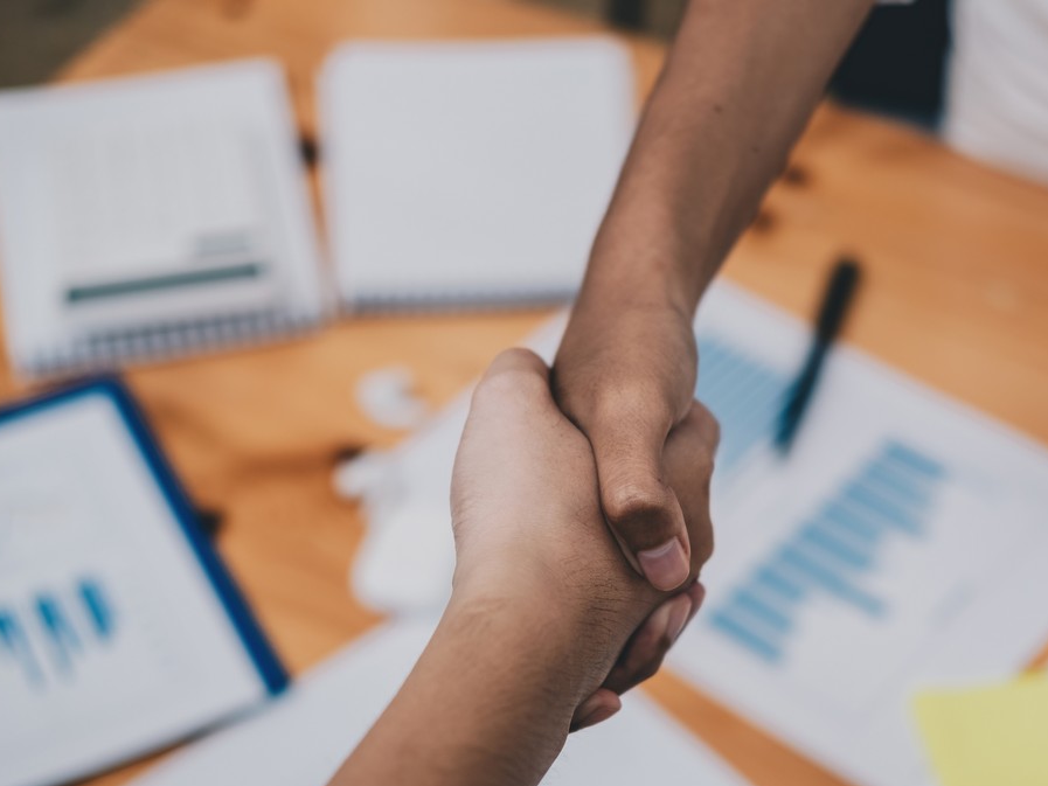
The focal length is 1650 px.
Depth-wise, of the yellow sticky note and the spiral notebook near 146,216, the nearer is the yellow sticky note.
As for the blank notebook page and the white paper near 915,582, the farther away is the blank notebook page.
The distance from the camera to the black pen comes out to 78 cm.
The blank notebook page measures 14 cm across.
